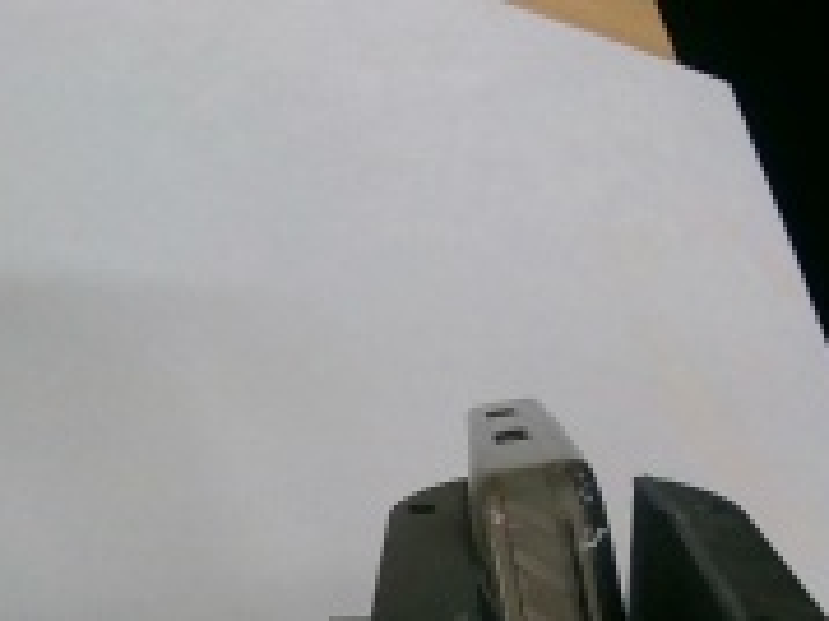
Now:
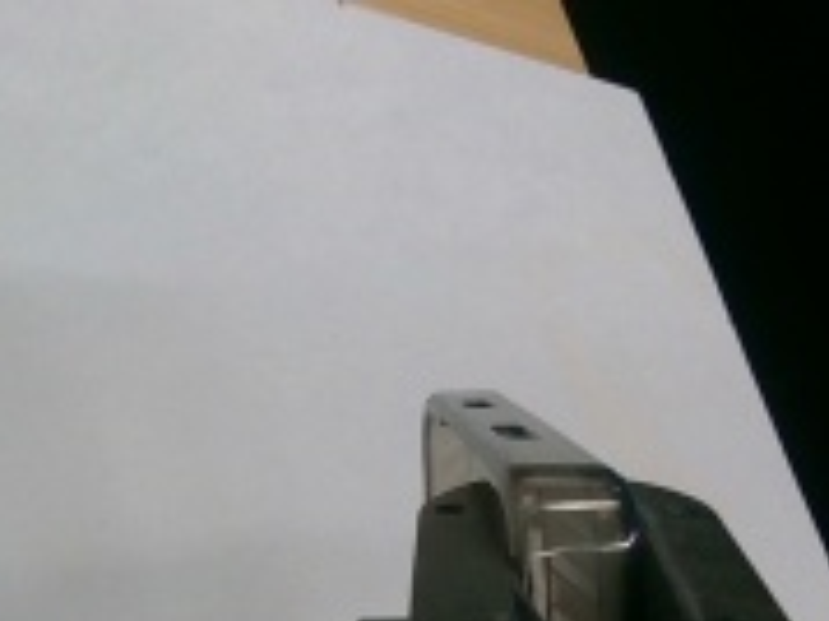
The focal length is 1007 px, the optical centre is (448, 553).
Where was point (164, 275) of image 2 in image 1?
[252, 252]
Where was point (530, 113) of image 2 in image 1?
[621, 99]
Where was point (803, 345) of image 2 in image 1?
out of view
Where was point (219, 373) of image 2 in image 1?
[306, 356]
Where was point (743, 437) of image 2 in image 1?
out of view
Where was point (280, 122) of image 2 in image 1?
[371, 98]
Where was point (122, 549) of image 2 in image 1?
[205, 537]
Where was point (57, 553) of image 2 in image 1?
[139, 540]
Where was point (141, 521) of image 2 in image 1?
[224, 508]
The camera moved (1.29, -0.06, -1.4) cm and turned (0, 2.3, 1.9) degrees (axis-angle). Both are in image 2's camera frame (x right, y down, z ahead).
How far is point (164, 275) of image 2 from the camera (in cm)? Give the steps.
Match in image 1: (252, 252)
Lens distortion: small
With the camera's turn undone = (252, 252) rotated by (0, -2.3, -1.9) degrees = (200, 257)
Parallax in x = 200 - 164 = 36 px
Pixels from centre = 200 - 448 = -248 px
Depth = (focal length * move right - pixels from centre * move ahead) / parallax = (1007 * 1.29 - (-248) * (-1.4)) / 36 = (1299.03 - 347.2) / 36 = 951.83 / 36 = 26.4 cm
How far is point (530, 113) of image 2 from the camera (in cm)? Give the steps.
Match in image 1: (621, 99)
Lens distortion: small
With the camera's turn undone = (621, 99) rotated by (0, -2.3, -1.9) degrees = (565, 97)
Parallax in x = 565 - 530 = 35 px
Pixels from centre = 565 - 448 = 117 px
Depth = (focal length * move right - pixels from centre * move ahead) / parallax = (1007 * 1.29 - 117 * (-1.4)) / 35 = (1299.03 - (-163.8)) / 35 = 1462.83 / 35 = 41.8 cm
